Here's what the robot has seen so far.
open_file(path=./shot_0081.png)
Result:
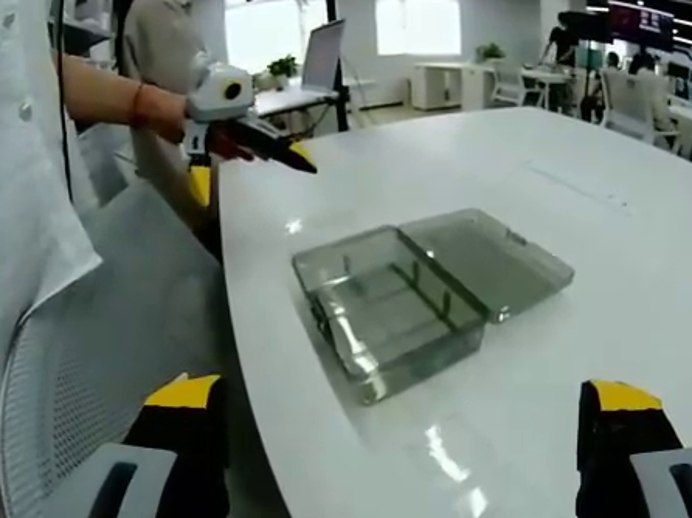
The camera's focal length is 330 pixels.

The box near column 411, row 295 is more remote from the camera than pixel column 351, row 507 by 0.152 m.
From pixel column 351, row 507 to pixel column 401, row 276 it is 0.235 m.
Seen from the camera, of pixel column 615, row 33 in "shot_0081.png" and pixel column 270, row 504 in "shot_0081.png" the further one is pixel column 615, row 33 in "shot_0081.png".
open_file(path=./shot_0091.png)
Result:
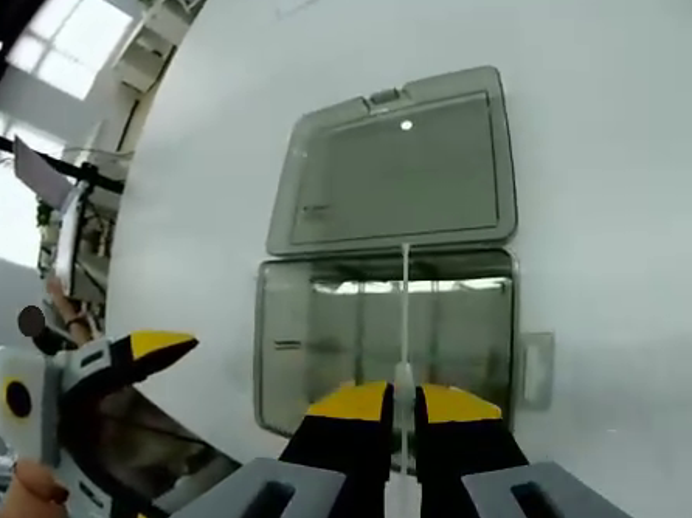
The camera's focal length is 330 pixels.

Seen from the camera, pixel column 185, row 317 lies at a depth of 0.358 m.
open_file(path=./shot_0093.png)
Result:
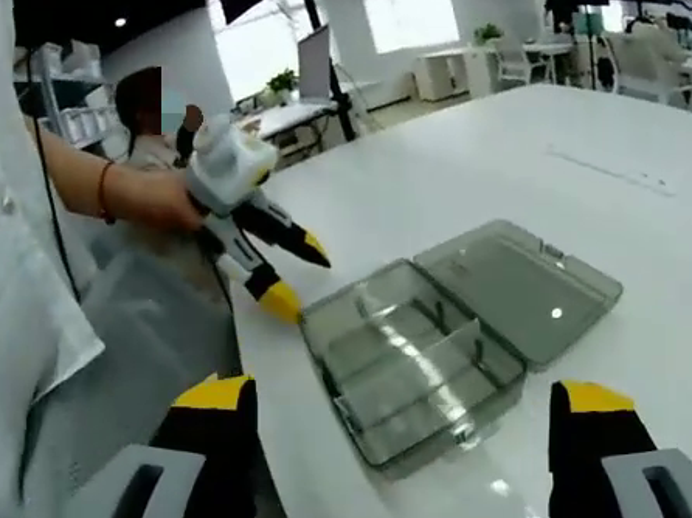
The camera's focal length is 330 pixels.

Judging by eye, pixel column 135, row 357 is 0.235 m from the camera.
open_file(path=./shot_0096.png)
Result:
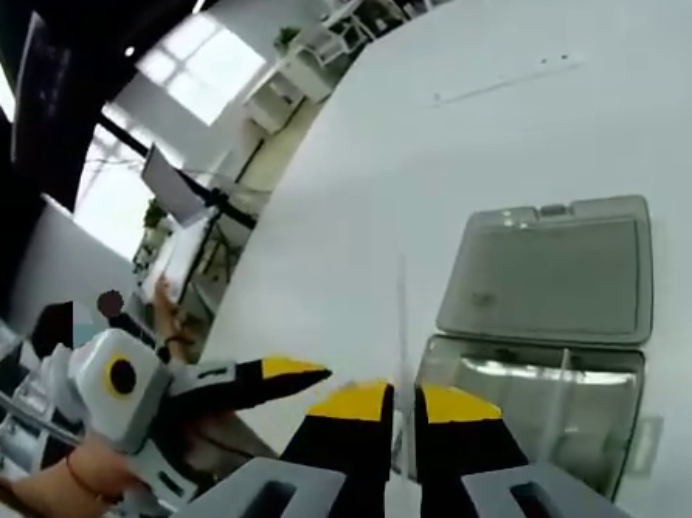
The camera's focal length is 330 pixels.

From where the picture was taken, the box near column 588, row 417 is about 0.158 m away.
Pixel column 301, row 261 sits 0.546 m from the camera.
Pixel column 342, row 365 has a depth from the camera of 0.364 m.
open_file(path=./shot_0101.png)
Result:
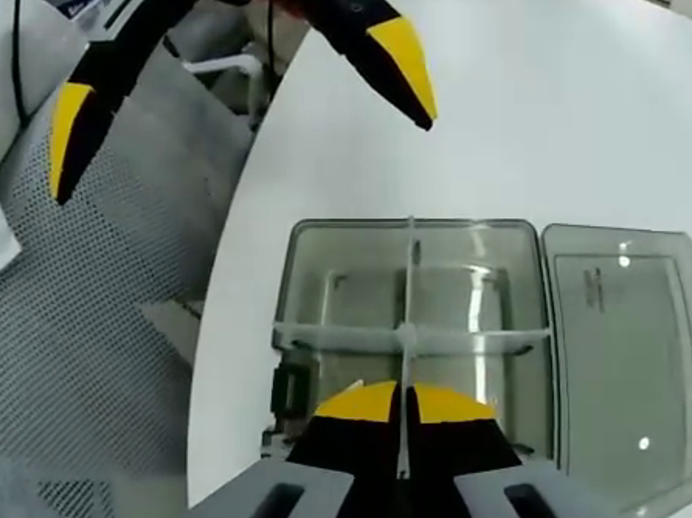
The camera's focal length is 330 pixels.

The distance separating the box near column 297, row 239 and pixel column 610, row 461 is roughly 0.187 m.
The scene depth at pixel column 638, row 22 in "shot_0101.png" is 0.263 m.
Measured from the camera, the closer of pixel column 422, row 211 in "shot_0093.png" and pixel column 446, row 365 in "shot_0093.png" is pixel column 446, row 365 in "shot_0093.png".
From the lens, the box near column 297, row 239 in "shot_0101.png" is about 0.155 m away.
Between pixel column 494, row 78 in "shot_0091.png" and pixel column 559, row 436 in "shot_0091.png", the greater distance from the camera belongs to pixel column 494, row 78 in "shot_0091.png".
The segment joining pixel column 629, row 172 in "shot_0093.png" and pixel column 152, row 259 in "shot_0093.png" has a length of 0.669 m.
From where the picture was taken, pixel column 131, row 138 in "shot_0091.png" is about 3.438 m away.
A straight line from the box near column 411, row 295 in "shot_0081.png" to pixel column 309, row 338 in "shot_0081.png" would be 0.108 m long.
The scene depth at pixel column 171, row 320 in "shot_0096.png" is 0.823 m.
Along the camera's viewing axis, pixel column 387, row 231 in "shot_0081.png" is 0.344 m out.
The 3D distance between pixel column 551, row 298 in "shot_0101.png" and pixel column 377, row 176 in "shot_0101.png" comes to 0.139 m.
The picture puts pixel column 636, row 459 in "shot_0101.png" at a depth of 0.089 m.
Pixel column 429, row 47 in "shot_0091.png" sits 0.229 m from the camera.
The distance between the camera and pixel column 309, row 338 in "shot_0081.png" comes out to 0.296 m.
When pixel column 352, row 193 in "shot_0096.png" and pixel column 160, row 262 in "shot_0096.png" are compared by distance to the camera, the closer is pixel column 352, row 193 in "shot_0096.png".
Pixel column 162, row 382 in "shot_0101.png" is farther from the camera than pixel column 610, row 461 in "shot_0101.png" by 0.099 m.
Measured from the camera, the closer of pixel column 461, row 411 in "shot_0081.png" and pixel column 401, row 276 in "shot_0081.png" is pixel column 461, row 411 in "shot_0081.png".
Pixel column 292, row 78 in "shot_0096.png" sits 3.485 m from the camera.
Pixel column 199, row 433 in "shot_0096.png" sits 0.213 m from the camera.
